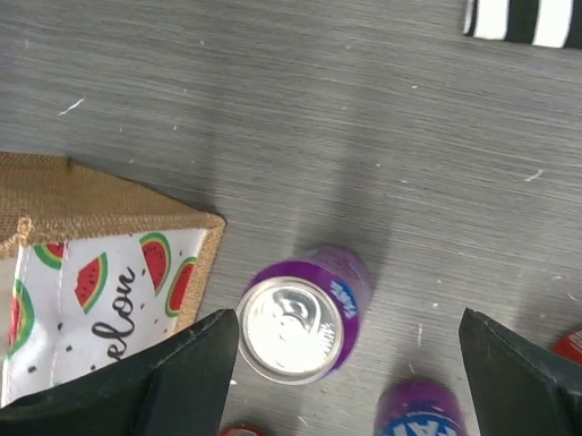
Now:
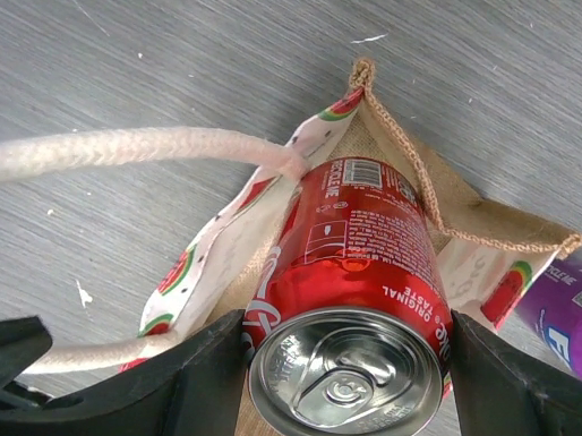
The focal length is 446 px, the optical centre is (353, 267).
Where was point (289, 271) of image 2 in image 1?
moved
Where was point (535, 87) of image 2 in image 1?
[227, 95]
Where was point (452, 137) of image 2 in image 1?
[171, 166]
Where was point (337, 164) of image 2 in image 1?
out of view
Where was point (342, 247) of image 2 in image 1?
out of view
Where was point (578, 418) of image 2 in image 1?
on the gripper
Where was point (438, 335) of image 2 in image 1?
moved
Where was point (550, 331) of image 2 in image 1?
hidden
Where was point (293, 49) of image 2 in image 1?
[16, 136]
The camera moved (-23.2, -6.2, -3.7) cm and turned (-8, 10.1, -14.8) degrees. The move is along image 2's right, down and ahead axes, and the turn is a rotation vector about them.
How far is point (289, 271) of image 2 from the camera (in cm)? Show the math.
Same point in image 1: it moved, so can't triangulate
Depth by eye ~ 12.1 cm
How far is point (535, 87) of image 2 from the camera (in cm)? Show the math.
Same point in image 1: (227, 95)
Lens distortion: small
With the camera's turn undone = (227, 95) rotated by (8, -10.1, 14.8) degrees = (190, -36)
Disparity in x = 190 - 535 = -345 px
Pixels from centre = 190 - 353 = -163 px
Depth = (focal length * move right - pixels from centre * move ahead) / disparity = (446 * (-23.2) - (-163) * (-3.7)) / (-345) = (-10347.2 - 603.1) / (-345) = -10950.3 / (-345) = 31.7 cm
